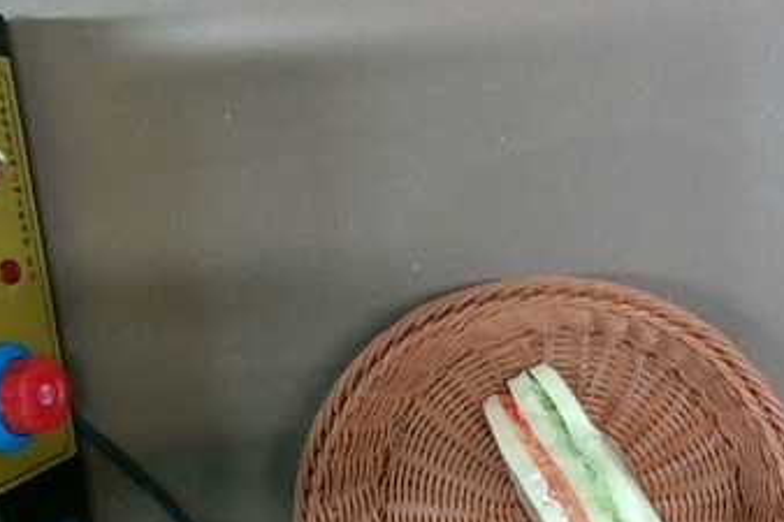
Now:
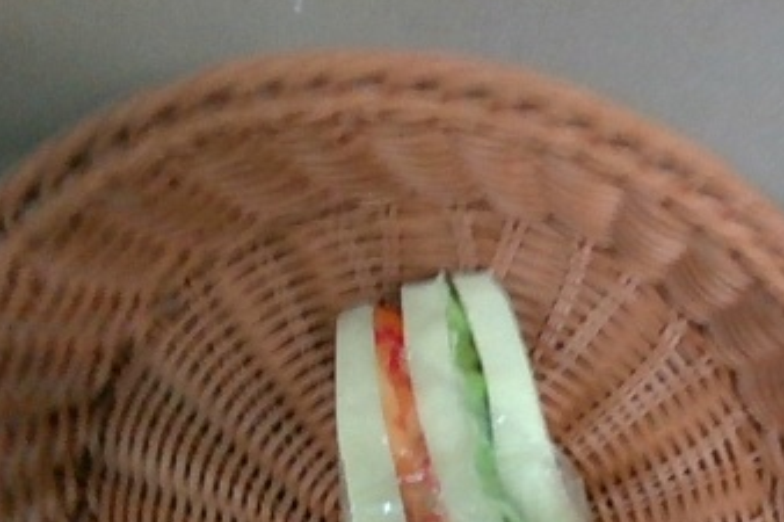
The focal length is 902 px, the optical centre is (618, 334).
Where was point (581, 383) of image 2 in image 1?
[604, 399]
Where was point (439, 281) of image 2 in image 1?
[523, 374]
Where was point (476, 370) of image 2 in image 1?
[553, 408]
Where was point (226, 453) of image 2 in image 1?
[448, 487]
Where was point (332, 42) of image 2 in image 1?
[436, 279]
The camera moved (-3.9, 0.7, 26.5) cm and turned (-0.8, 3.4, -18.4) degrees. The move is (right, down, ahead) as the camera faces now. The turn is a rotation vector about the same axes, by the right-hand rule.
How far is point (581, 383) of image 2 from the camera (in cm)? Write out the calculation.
Same point in image 1: (604, 399)
Lens distortion: small
Without the rotation = (604, 399) rotated by (0.8, -3.4, 18.4) degrees = (533, 370)
Shift in x = 533 − 581 = -48 px
Pixels from centre = 533 − 618 = -85 px
Depth = (focal length × move right − pixels from centre × move ahead) / shift = (902 × (-3.9) − (-85) × 26.5) / (-48) = (-3517.8 − (-2252.5)) / (-48) = -1265.3 / (-48) = 26.4 cm
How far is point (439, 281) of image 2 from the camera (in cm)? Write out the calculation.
Same point in image 1: (523, 374)
Lens distortion: small
Without the rotation = (523, 374) rotated by (0.8, -3.4, 18.4) degrees = (464, 321)
Shift in y = 321 − 281 = 40 px
Pixels from centre = 321 − 334 = -13 px
Depth = (focal length × move down − pixels from centre × move ahead) / shift = (902 × 0.7 − (-13) × 26.5) / 40 = (631.4 − (-344.5)) / 40 = 975.9 / 40 = 24.4 cm
